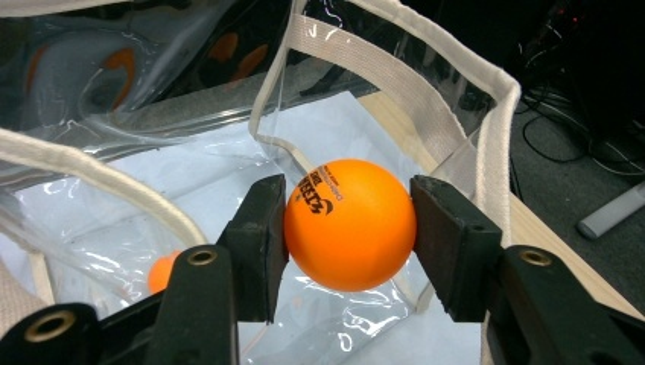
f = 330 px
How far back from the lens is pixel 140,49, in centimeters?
18.9 centimeters

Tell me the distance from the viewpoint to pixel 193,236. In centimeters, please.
9.7 centimeters

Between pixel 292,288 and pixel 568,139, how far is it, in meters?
1.599 meters

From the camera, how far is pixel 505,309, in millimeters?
65 millimeters

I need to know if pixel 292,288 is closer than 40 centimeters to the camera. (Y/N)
Y

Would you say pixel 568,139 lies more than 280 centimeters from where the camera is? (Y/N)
N

